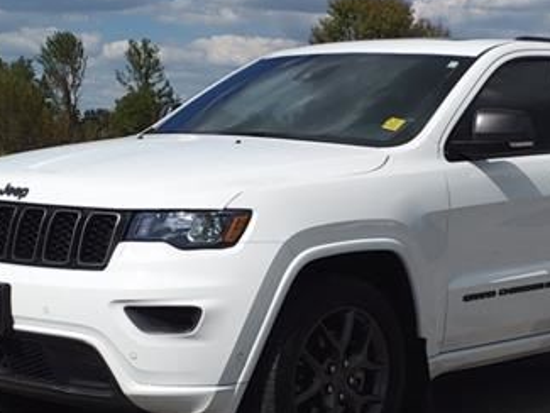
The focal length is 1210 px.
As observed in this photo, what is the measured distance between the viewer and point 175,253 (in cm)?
437

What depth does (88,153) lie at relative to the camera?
17.3 feet

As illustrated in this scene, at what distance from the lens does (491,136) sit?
5194mm

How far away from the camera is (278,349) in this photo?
4561mm

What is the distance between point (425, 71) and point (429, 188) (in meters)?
0.80

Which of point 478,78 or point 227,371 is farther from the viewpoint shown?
point 478,78

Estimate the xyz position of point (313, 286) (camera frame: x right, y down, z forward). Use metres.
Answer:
(0.15, 0.31, 4.70)

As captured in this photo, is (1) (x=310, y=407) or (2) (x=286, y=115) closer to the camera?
(1) (x=310, y=407)

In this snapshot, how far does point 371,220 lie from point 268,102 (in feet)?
4.31

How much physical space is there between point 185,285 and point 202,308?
105 mm

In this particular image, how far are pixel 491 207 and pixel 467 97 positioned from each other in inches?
20.3

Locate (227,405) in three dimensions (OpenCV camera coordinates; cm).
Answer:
(-17, 73, 445)

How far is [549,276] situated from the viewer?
565cm

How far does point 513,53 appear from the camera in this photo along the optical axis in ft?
19.2

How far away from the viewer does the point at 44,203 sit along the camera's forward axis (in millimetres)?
4676

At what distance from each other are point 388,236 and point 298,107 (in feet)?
3.56

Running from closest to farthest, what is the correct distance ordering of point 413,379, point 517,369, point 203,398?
point 203,398
point 413,379
point 517,369

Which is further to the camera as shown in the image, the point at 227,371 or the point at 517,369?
the point at 517,369

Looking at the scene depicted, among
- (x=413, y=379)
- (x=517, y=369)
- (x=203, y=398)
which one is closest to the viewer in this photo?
(x=203, y=398)

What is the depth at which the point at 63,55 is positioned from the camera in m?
78.7

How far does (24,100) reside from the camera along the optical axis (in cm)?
7254

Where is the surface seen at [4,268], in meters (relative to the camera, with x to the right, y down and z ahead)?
(-1.04, 0.24, 4.73)

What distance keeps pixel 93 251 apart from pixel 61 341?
1.16ft
